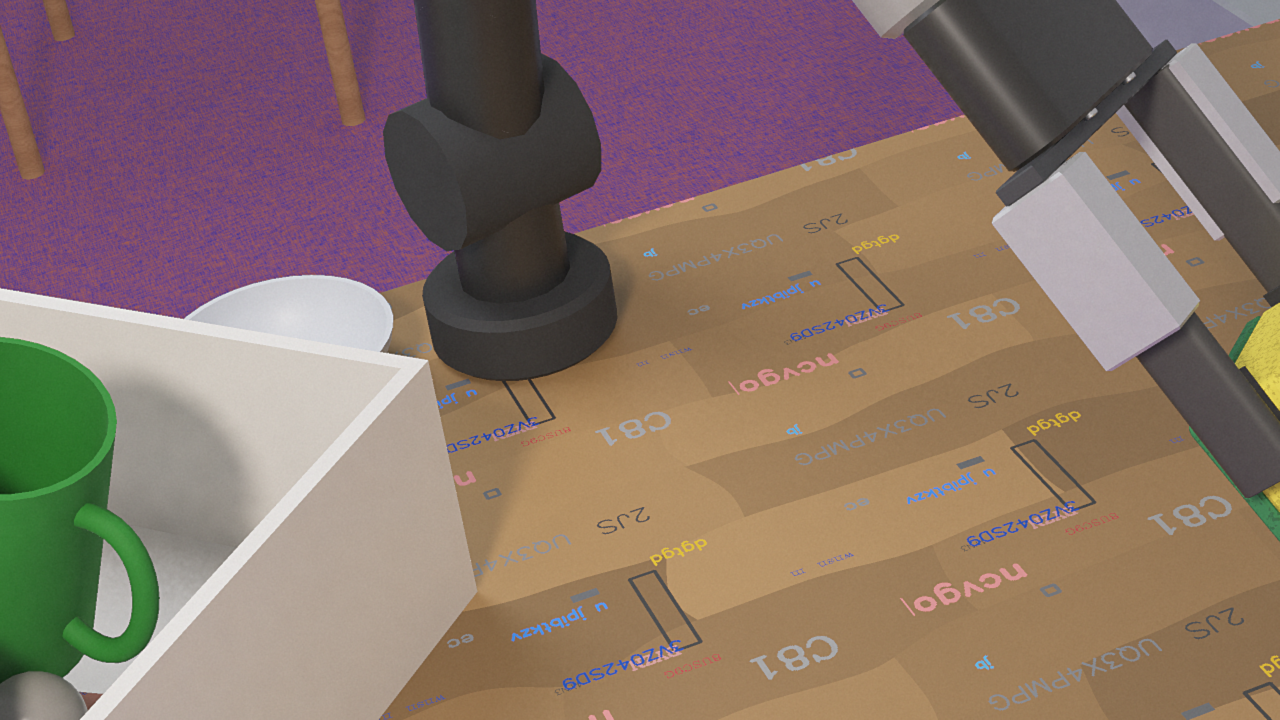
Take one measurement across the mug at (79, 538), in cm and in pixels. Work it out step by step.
Physical size: about 12.0 cm
Edges: (79, 661), (80, 363)
Size in pixels = sqrt((80 - 79)^2 + (661 - 363)^2) = 298 px
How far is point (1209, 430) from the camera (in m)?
0.676
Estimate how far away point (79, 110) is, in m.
2.846
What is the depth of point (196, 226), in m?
2.563
